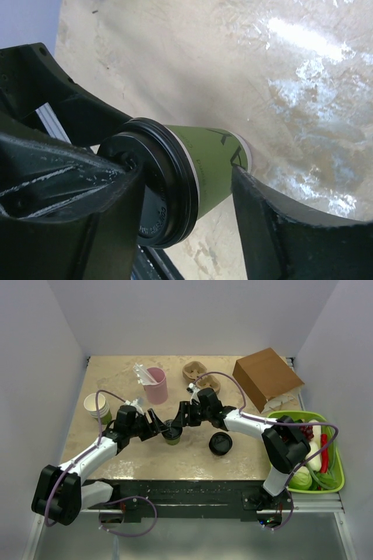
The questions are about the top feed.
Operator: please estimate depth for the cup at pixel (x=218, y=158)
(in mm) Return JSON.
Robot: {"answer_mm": 177}
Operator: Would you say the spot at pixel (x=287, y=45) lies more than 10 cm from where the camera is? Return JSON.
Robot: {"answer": true}
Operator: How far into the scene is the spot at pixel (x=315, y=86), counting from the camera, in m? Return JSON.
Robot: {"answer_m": 0.179}
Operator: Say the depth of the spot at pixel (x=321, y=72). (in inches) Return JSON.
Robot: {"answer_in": 6.9}
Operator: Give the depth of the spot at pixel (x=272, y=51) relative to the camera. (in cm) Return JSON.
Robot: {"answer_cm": 19.8}
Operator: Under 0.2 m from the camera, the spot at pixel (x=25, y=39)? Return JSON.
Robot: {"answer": false}
